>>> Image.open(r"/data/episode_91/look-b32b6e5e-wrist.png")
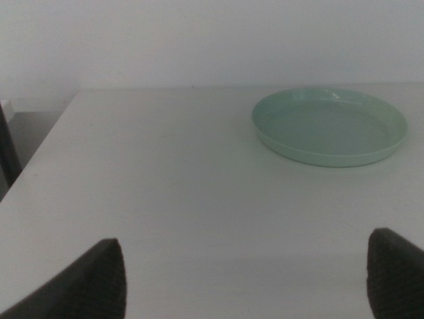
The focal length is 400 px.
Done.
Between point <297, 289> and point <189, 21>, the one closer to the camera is point <297, 289>.
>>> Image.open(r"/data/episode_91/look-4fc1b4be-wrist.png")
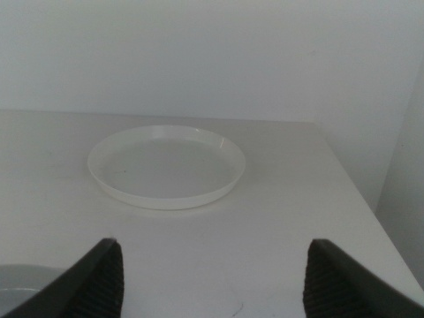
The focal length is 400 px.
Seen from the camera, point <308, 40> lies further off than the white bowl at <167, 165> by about ten centimetres.
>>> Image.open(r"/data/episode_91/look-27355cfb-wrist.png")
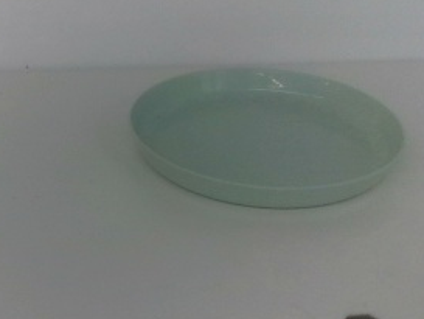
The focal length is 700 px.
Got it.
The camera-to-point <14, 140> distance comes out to fifty centimetres.
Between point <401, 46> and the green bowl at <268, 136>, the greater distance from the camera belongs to point <401, 46>.
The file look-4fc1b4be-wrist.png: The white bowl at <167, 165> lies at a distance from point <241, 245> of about sixteen centimetres.
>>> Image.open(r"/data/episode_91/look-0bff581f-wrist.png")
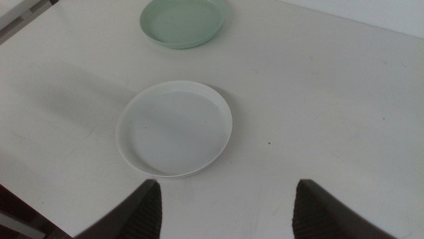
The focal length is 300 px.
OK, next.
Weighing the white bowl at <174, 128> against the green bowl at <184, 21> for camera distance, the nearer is the white bowl.
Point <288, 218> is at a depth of thirty-nine centimetres.
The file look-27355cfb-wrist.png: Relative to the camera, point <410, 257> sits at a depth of forty-one centimetres.
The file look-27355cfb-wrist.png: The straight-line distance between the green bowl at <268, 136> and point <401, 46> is twenty-one centimetres.
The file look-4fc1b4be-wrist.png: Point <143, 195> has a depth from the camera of forty-three centimetres.
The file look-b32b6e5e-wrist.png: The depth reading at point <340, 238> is thirty-three centimetres.
